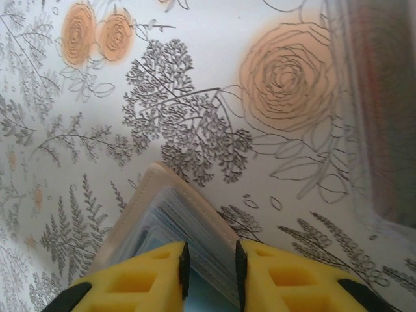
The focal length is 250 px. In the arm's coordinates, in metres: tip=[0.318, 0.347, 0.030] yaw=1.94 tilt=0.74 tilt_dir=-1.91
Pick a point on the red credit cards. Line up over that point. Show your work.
Red credit cards: pixel (383, 91)
Where the gripper would land: (230, 243)
Offset right in the image ≈ 0.053 m
Offset up in the image ≈ 0.054 m
Image right, in the arm's axes = (cos(yaw), sin(yaw)) = (cos(1.94), sin(1.94)) = (-0.361, 0.933)
Image up, in the arm's axes = (-sin(yaw), cos(yaw)) = (-0.933, -0.361)
Move = offset right · image right + offset up · image up = 0.053 · (-0.361, 0.933) + 0.054 · (-0.933, -0.361) = (-0.070, 0.030) m
Goal = tip + move = (0.318, 0.347) + (-0.070, 0.030) = (0.248, 0.377) m
Length of the move = √((-0.070)² + 0.030²) = 0.076 m
Lined up before moving (within 0.02 m)? 0.076 ≥ 0.02, so no
